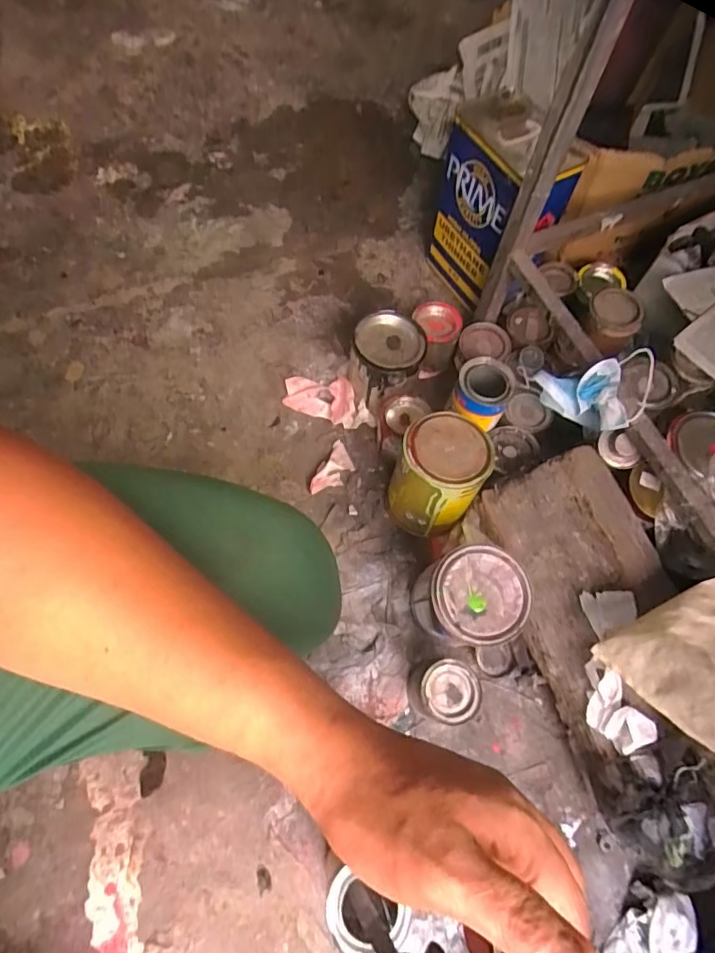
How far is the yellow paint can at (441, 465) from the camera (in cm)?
64.5
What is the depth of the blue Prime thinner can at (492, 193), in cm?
74.1
